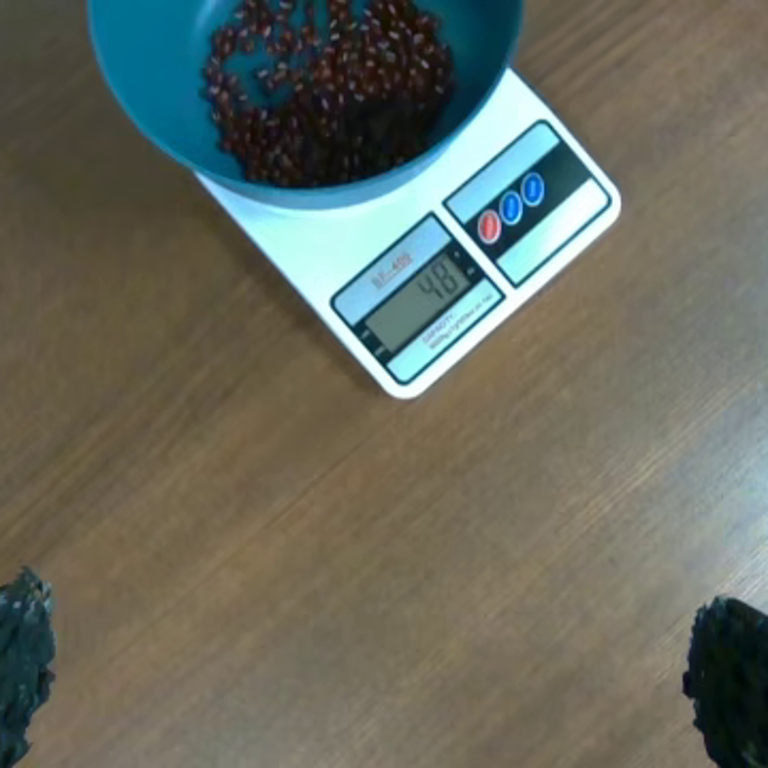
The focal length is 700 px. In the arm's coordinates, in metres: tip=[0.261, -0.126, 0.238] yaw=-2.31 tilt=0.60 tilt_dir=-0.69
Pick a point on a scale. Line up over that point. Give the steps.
Scale: pixel (417, 265)
Spot straight below the gripper: (395, 524)
Error right in the picture ≈ 0.009 m
Error up in the picture ≈ 0.125 m
Picture right, in the arm's axes = (cos(yaw), sin(yaw)) = (cos(-2.31), sin(-2.31)) = (-0.674, -0.739)
Picture up, in the arm's axes = (-sin(yaw), cos(yaw)) = (0.739, -0.674)
Move = error right × picture right + error up × picture up = 0.009 × (-0.674, -0.739) + 0.125 × (0.739, -0.674) = (0.086, -0.091) m
Goal = tip + move = (0.261, -0.126) + (0.086, -0.091) = (0.347, -0.217) m
Distance to move = √(0.086² + (-0.091)²) = 0.125 m
Lined up already (within 0.02 m)? 0.125 ≥ 0.02, so no
